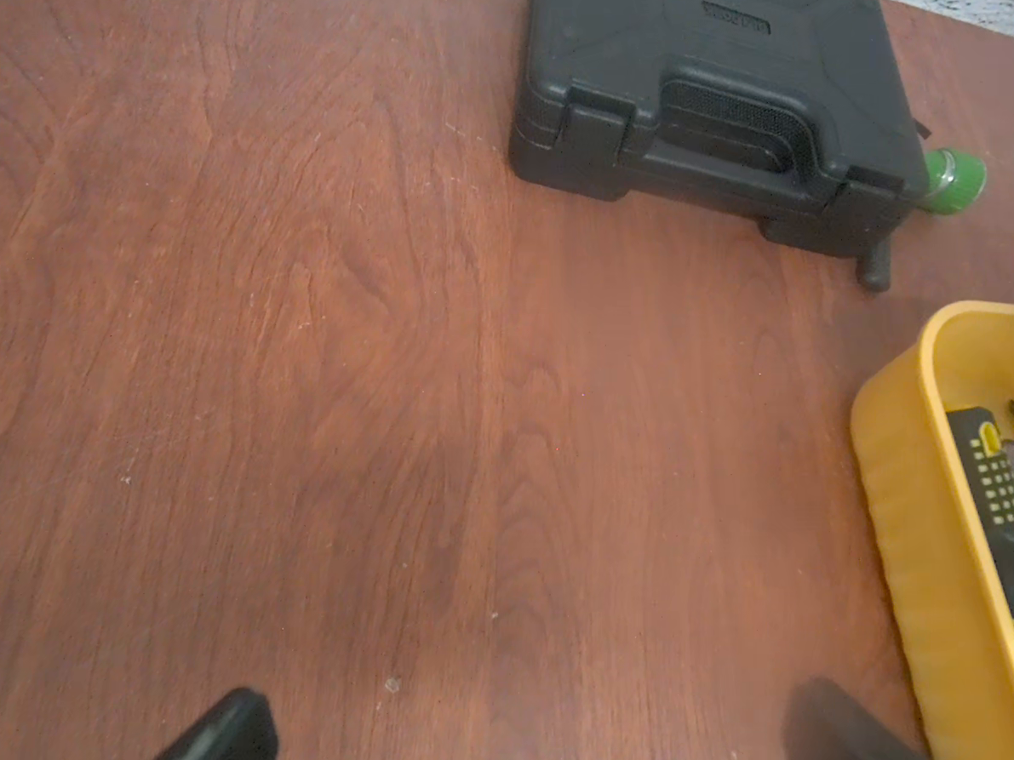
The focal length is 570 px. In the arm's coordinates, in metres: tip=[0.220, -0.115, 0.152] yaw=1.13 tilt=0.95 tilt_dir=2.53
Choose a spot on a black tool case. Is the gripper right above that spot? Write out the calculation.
Black tool case: at (711, 79)
Going straight down, the gripper lands at: (449, 687)
Gap right in the picture ≈ 0.117 m
Gap up in the picture ≈ 0.274 m
Picture right, in the arm's axes = (cos(yaw), sin(yaw)) = (cos(1.13), sin(1.13)) = (0.427, 0.904)
Picture up, in the arm's axes = (-sin(yaw), cos(yaw)) = (-0.904, 0.427)
Move = gap right · picture right + gap up · picture up = 0.117 · (0.427, 0.904) + 0.274 · (-0.904, 0.427) = (-0.198, 0.223) m
New position = tip + move = (0.220, -0.115) + (-0.198, 0.223) = (0.022, 0.108) m
Distance to move = √((-0.198)² + 0.223²) = 0.298 m
Lined up (within 0.02 m)? 0.298 ≥ 0.02, so no
